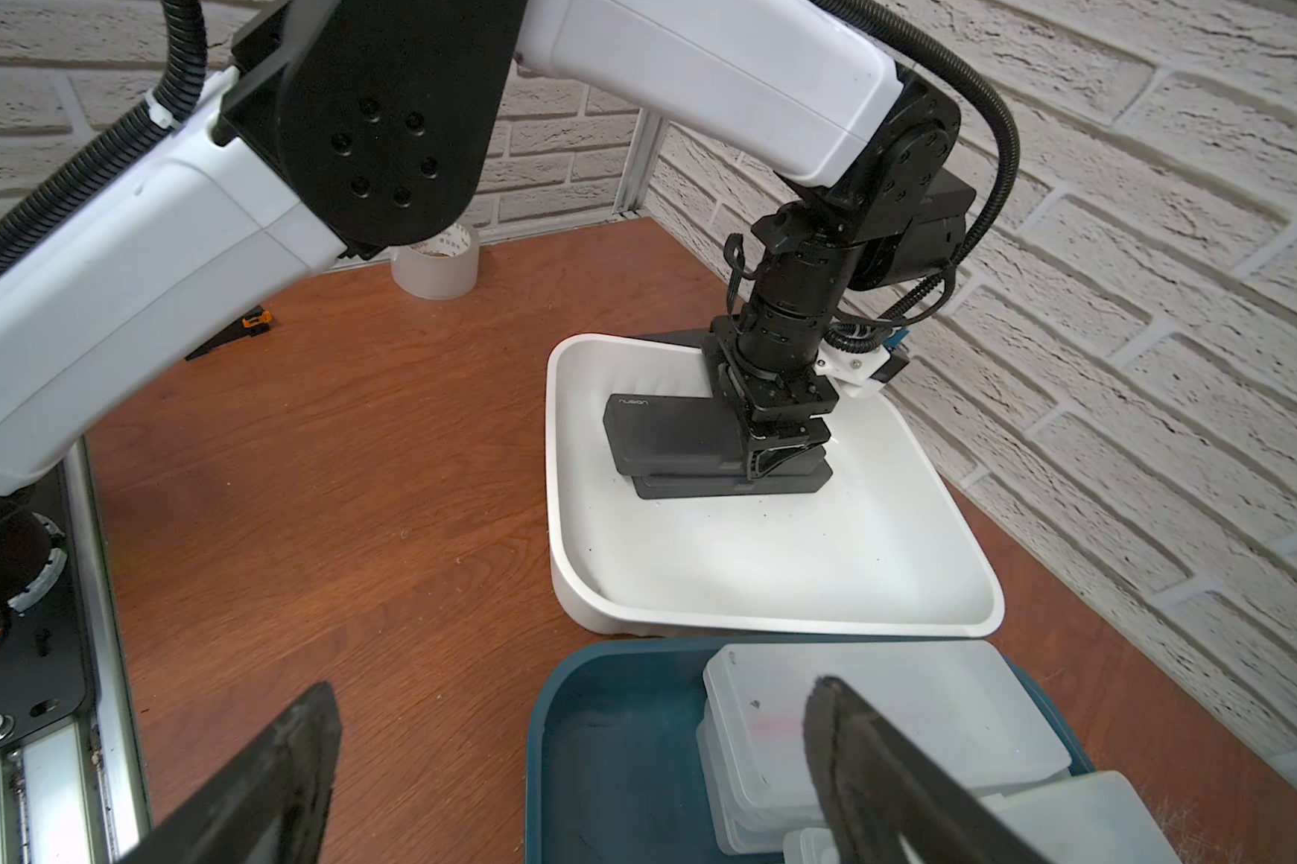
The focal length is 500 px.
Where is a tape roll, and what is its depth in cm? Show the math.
Location: (436, 266)
Opposite edges: (397, 284), (479, 250)
Span in pixels = √((479 - 397)² + (284 - 250)²) = 89 px
Real span ≈ 9.6 cm
Depth = focal length · real span / span in pixels = 500 · 9.6 / 89 = 53.9 cm
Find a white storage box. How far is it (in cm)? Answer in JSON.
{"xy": [858, 557], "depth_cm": 45.2}
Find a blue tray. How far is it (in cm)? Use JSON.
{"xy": [620, 818], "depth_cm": 29.4}
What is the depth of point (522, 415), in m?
0.481
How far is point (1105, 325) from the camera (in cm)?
45.0
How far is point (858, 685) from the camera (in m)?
0.283
